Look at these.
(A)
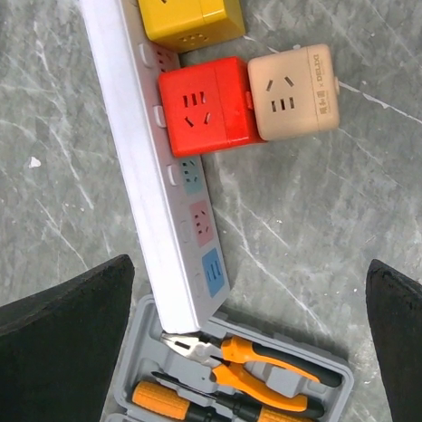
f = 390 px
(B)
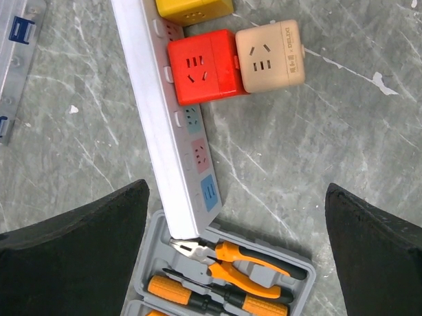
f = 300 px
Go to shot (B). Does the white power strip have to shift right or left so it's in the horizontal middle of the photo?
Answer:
Right
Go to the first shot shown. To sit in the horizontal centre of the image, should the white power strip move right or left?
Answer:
Right
